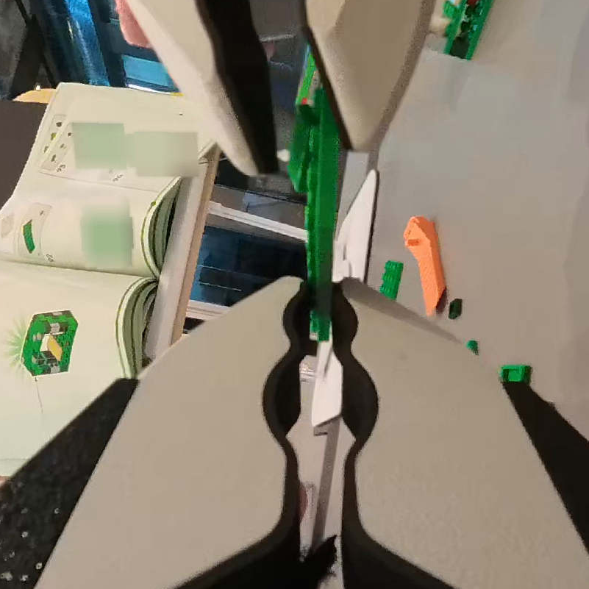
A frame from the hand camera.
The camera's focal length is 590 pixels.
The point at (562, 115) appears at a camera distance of 21.3 centimeters.
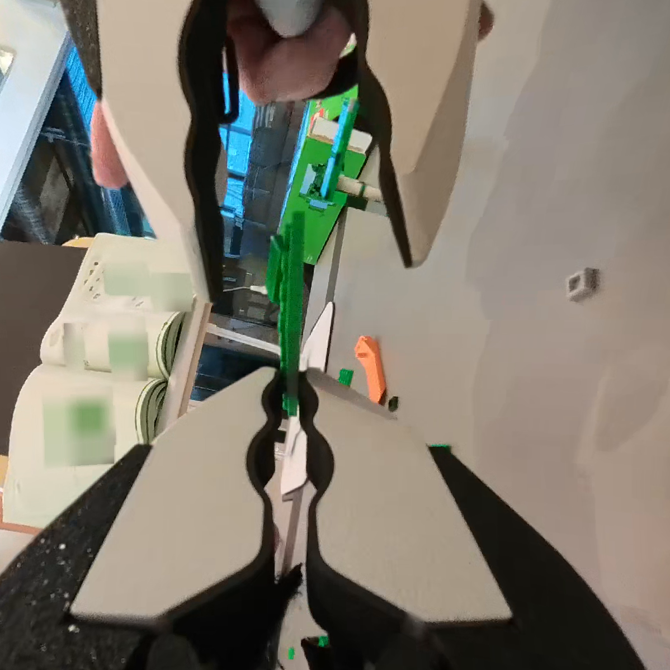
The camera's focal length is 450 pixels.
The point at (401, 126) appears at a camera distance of 10.6 centimeters.
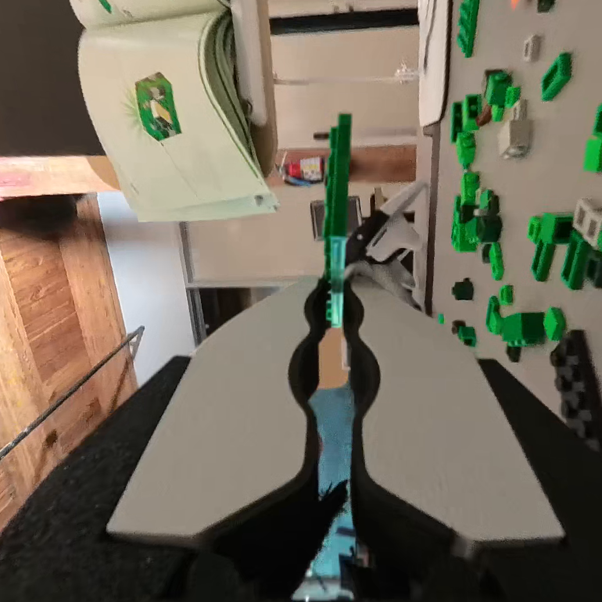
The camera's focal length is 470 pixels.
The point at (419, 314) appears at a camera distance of 10.8 centimeters.
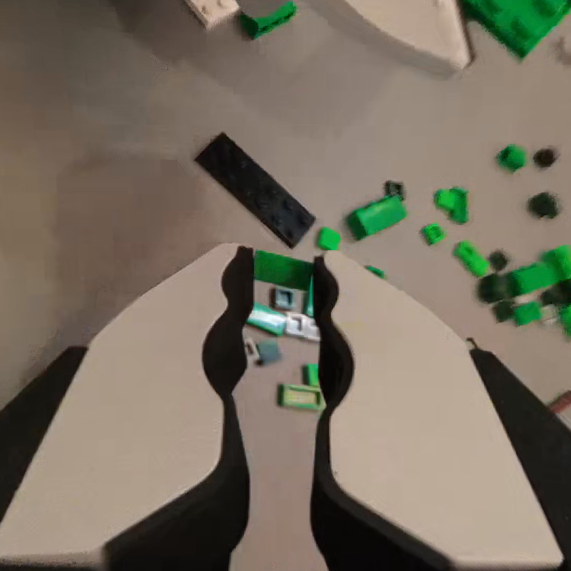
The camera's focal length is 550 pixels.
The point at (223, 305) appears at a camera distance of 10.4 centimeters.
